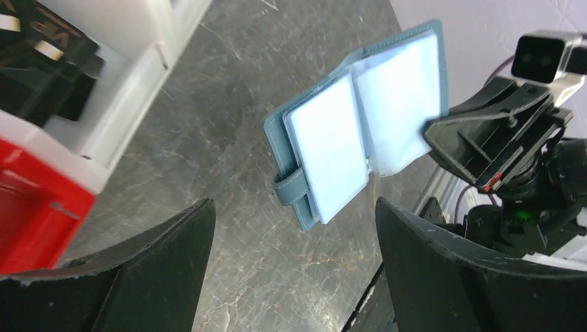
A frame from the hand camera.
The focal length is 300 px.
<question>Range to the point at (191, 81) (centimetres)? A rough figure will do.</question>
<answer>~27 cm</answer>
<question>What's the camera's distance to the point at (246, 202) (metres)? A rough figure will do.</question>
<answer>~0.29 m</answer>
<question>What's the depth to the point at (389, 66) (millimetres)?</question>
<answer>~199 mm</answer>
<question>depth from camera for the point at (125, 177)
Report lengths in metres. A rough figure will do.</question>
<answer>~0.22 m</answer>
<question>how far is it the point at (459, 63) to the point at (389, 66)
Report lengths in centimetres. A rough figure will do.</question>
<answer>~52 cm</answer>
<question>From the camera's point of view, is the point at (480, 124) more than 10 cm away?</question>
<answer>yep</answer>
